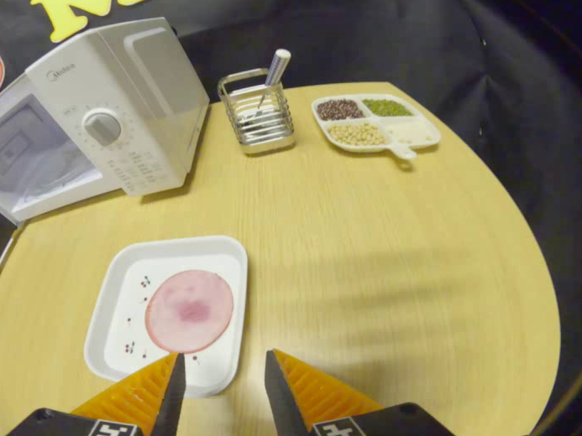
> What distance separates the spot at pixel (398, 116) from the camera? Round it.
34 cm from the camera.
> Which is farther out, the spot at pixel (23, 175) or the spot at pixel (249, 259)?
Probably the spot at pixel (23, 175).
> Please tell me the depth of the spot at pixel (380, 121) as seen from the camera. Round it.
34 cm or so.
